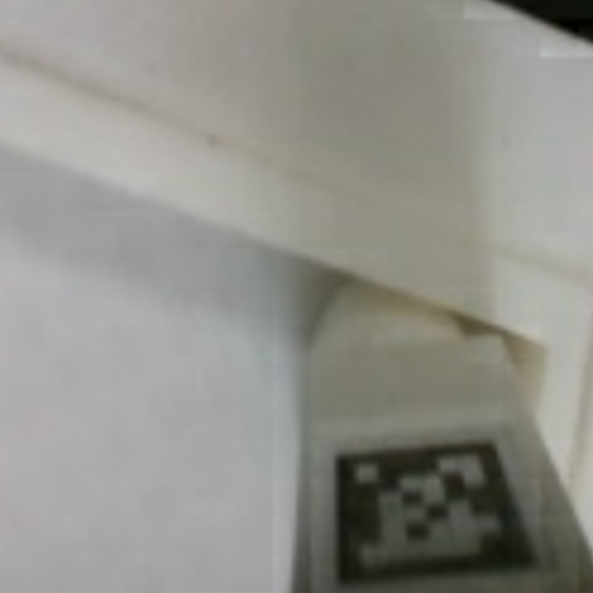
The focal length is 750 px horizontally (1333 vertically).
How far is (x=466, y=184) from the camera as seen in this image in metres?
0.111

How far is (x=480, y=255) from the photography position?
11.2 centimetres

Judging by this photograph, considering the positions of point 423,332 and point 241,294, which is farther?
point 241,294

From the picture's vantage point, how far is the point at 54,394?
0.142 meters

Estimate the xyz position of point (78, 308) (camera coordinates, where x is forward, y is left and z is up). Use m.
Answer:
(0.140, 0.038, -0.001)

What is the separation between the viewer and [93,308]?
0.140 m

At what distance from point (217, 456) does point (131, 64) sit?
5.0 centimetres

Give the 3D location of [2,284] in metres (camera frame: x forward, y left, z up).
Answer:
(0.140, 0.050, 0.001)

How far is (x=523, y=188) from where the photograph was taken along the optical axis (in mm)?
111

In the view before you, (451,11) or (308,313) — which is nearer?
(451,11)

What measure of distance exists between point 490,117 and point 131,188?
52mm

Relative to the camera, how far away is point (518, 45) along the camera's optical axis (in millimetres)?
108

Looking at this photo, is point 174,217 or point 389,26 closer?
point 389,26

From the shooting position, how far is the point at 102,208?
0.137 meters

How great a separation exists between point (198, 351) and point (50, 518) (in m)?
0.032

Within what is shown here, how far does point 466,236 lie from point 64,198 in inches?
2.75

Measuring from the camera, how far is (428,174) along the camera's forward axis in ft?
0.362

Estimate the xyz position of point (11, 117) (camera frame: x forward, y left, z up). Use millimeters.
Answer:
(110, 39, 14)

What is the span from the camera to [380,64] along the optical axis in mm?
108

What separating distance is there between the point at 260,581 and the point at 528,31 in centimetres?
7.7

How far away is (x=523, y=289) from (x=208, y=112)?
0.049 meters
